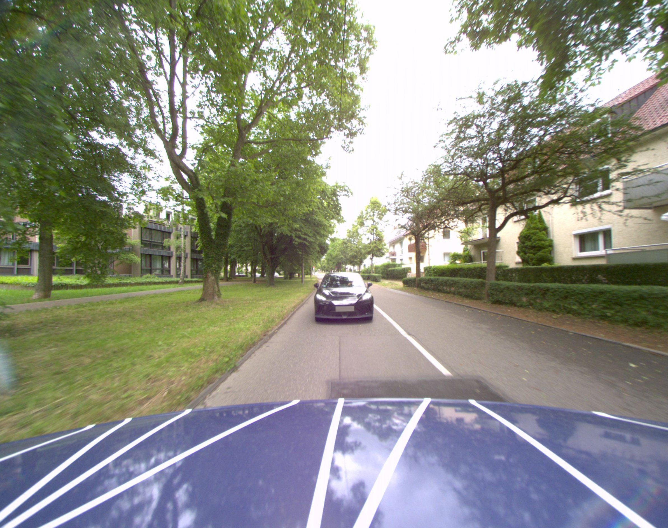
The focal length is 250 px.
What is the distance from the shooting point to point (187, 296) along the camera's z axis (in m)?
16.3

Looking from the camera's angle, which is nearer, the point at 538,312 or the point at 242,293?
the point at 538,312

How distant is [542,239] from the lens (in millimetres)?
14411

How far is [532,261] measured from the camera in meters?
14.8

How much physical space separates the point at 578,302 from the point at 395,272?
2840cm

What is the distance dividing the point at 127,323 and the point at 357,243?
3942 centimetres

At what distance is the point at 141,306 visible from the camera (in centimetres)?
1218

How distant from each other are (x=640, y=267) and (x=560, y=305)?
3.74 metres

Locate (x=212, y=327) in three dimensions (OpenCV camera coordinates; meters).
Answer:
(-3.52, 1.84, 7.51)

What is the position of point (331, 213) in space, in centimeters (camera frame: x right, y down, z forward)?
(-10, -485, 2480)

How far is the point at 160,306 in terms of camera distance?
1205 cm

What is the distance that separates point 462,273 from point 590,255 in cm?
712

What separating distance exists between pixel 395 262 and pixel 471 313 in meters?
36.7

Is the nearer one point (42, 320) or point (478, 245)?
point (42, 320)

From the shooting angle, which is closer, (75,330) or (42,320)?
(75,330)

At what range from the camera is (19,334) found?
6935 millimetres

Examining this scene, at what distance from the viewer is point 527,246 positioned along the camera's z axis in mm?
15023

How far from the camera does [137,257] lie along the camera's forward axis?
27756mm

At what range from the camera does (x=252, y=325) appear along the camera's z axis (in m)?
7.47

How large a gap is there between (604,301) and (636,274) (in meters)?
4.27

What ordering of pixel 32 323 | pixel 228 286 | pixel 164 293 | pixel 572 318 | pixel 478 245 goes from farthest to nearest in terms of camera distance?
pixel 228 286 > pixel 478 245 > pixel 164 293 > pixel 32 323 > pixel 572 318

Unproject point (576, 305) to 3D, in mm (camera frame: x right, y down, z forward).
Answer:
(6657, 1138, 6726)

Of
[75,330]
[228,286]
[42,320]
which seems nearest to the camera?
[75,330]
